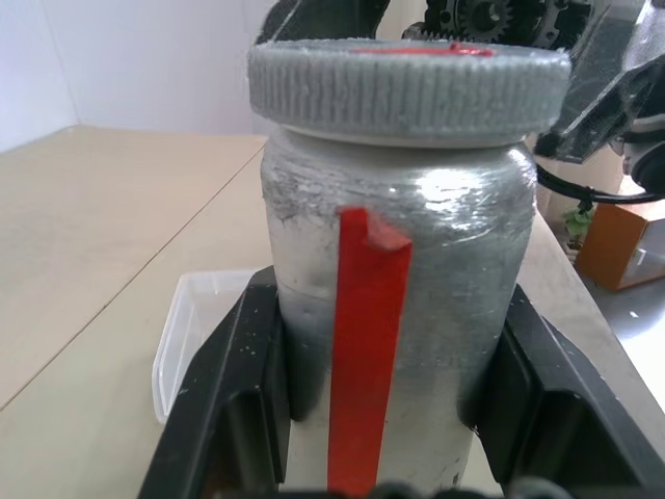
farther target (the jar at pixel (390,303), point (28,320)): Point (28,320)
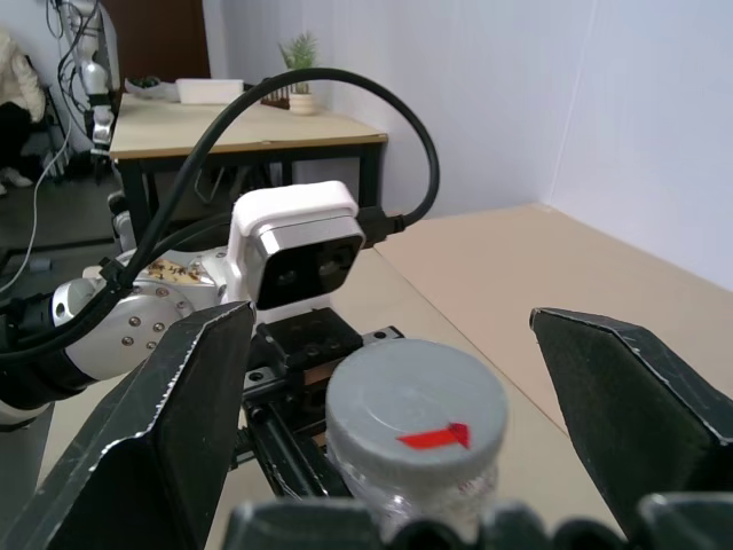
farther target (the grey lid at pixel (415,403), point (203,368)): The grey lid at pixel (415,403)
